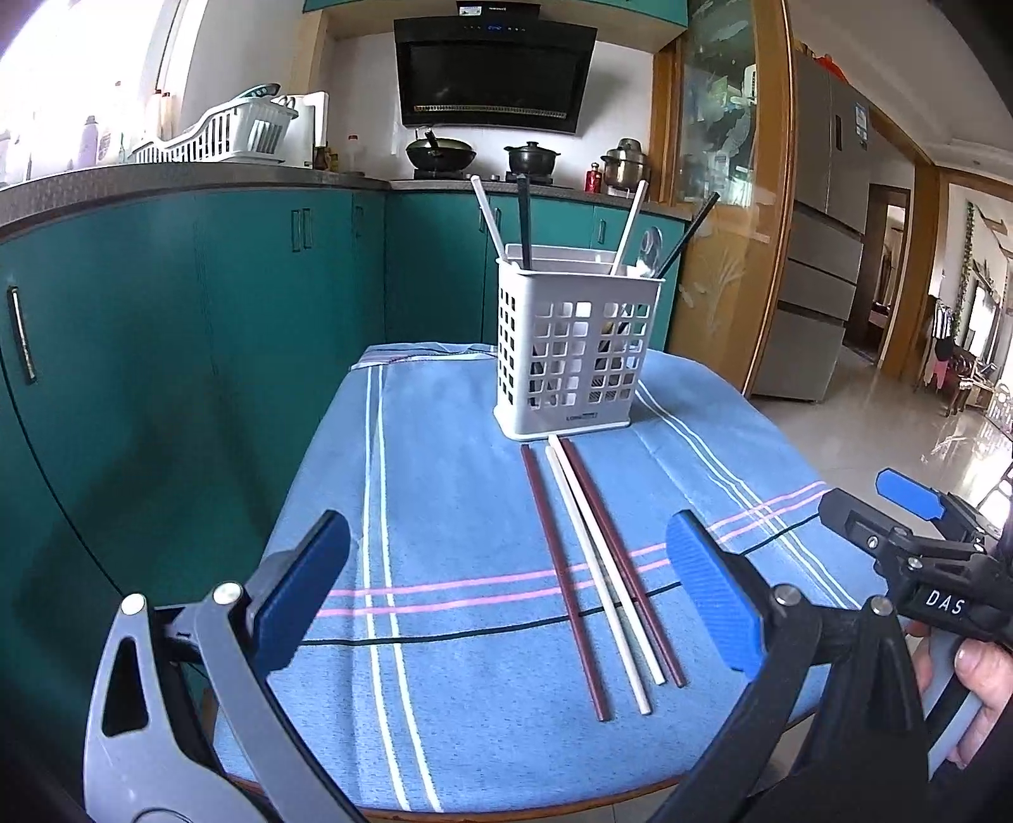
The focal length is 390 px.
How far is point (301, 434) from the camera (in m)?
0.878
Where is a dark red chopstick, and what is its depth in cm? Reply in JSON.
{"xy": [539, 496], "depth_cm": 29.5}
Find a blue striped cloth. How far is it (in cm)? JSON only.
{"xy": [434, 684], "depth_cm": 15.7}
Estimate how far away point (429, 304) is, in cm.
158.9
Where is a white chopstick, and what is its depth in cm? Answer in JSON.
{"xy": [554, 461], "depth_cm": 33.4}
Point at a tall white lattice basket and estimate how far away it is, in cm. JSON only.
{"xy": [571, 332], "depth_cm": 32.2}
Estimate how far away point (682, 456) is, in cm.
35.4
